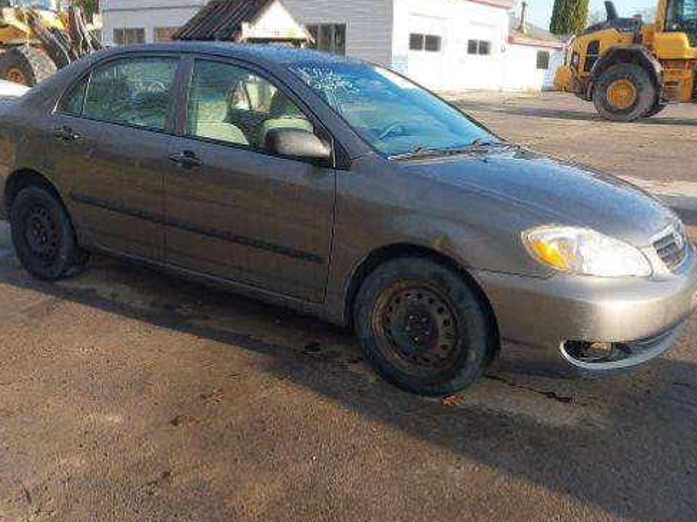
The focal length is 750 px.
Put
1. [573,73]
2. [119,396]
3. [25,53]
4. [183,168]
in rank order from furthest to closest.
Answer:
[573,73] > [25,53] > [183,168] > [119,396]

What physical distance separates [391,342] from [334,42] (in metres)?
26.1

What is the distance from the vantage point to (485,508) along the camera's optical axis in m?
2.76

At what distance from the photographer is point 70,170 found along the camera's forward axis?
4.68 m

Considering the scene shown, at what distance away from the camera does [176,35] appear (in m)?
15.2

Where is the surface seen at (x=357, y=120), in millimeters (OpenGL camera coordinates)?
(43, 720, -3843)

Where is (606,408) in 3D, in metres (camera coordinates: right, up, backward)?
(1.20, -0.69, -3.56)

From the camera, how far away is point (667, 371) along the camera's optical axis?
3.99 meters

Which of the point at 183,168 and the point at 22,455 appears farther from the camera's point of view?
the point at 183,168

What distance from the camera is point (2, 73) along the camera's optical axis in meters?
14.1

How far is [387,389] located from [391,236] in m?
0.76

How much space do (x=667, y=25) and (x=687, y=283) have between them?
54.1 feet

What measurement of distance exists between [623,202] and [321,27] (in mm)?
26263

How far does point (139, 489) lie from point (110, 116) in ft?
8.42

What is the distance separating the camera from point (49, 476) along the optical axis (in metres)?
2.84

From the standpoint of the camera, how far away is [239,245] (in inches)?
157

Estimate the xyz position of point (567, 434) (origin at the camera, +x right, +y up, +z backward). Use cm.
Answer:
(95, -75, -330)

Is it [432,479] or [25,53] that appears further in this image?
[25,53]

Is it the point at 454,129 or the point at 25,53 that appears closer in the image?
the point at 454,129

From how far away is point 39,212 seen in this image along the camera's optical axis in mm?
5008

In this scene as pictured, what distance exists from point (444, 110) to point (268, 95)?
3.89ft

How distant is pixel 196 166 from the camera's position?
13.4 feet

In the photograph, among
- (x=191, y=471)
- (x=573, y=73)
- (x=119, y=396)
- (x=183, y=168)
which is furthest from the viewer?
(x=573, y=73)
